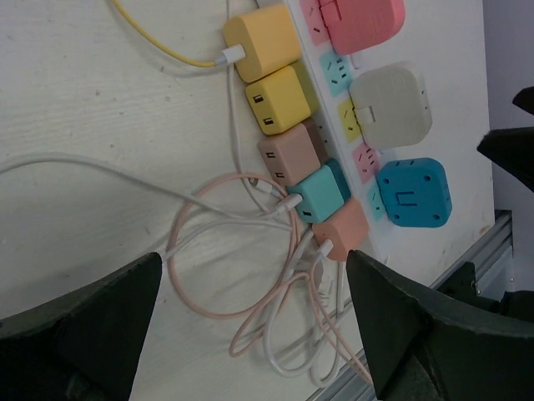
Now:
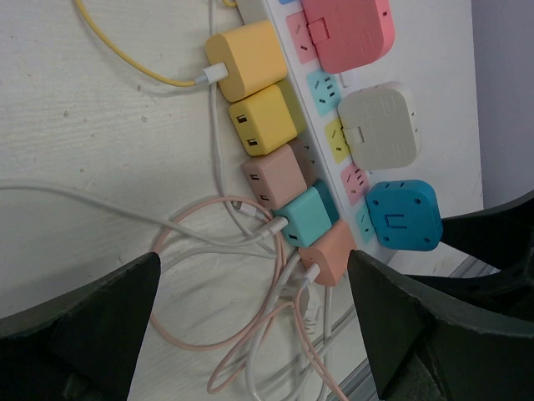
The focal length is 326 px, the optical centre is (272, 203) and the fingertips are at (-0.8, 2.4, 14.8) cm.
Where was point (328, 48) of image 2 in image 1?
[340, 30]
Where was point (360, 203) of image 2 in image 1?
[371, 182]
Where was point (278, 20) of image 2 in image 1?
[292, 3]
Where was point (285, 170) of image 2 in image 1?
[299, 148]
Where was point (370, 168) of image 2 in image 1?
[380, 147]
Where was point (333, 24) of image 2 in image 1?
[344, 5]
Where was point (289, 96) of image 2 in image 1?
[303, 77]
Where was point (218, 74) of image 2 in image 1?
[235, 56]
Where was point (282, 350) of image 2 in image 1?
[297, 322]
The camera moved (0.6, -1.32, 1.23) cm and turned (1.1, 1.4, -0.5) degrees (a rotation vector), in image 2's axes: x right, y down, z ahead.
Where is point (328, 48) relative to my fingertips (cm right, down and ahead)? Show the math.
Same point in image 1: (340, 30)
Lens distortion: small
With the camera's turn undone = (340, 30) rotated by (-1.1, -1.4, 0.5) degrees = (333, 39)
Shift in y = 39 - 48 = -9 px, too small to triangulate
Estimated depth ≈ 23.9 cm
Right of the camera = (x - centre x) · depth / focal length = (328 - 272) · 23.9 / 326 = 4.1 cm
Down from the camera = (y - centre y) · depth / focal length = (48 - 203) · 23.9 / 326 = -11.4 cm
From the fingertips = (right, down, depth) - fingertips = (4.1, -11.4, 23.9) - (-0.8, 2.4, 14.8) = (4.9, -13.8, 9.1) cm
Between the fingers? no
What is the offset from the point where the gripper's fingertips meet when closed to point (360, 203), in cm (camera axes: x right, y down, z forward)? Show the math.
Same point in image 1: (371, 182)
Lens distortion: small
With the camera's turn undone = (371, 182) rotated by (-1.1, -1.4, 0.5) degrees = (362, 189)
Shift in y = 189 - 203 = -14 px
Pixels from centre = 189 - 203 = -14 px
Depth = (focal length · move down - pixels from centre · move ahead) / shift = (326 · (-1.32) - (-14) · 1.23) / (-14) = (-430.32 - (-17.22)) / (-14) = -413.1 / (-14) = 29.5 cm
Right of the camera = (x - centre x) · depth / focal length = (360 - 272) · 29.5 / 326 = 8.0 cm
Down from the camera = (y - centre y) · depth / focal length = (203 - 203) · 29.5 / 326 = 0.0 cm
From the fingertips = (right, down, depth) - fingertips = (8.0, 0.0, 29.5) - (-0.8, 2.4, 14.8) = (8.8, -2.4, 14.7) cm
Between the fingers? no
